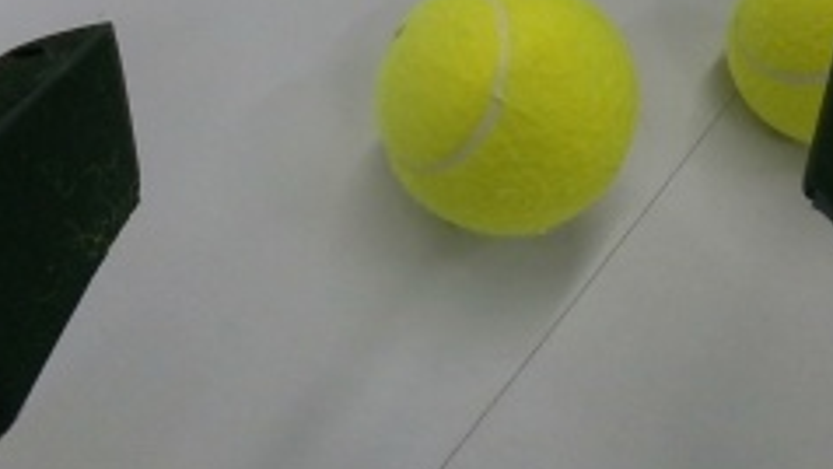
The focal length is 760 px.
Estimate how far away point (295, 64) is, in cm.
23.3
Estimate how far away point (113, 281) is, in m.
0.19
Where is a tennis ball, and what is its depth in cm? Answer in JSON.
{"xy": [509, 92], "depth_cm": 16.5}
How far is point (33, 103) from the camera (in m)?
0.07
